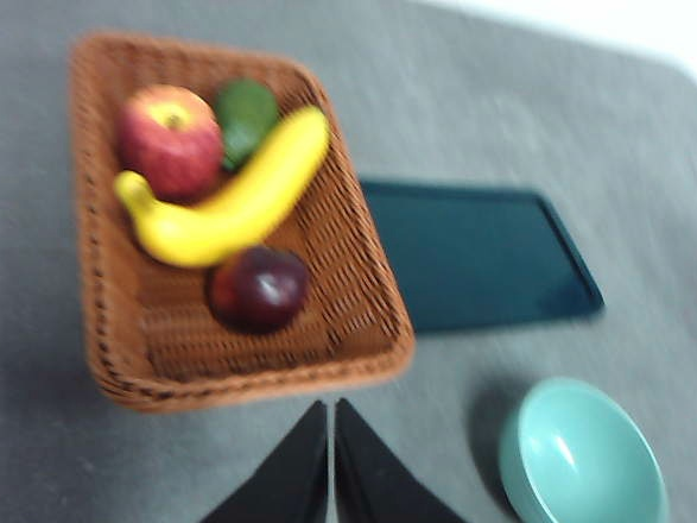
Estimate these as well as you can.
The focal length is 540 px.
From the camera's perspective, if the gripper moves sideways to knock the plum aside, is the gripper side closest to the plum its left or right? left
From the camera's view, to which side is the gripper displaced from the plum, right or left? right
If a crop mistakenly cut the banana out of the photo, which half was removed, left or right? left
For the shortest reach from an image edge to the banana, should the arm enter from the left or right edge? left
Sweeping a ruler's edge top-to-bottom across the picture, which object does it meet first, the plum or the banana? the banana
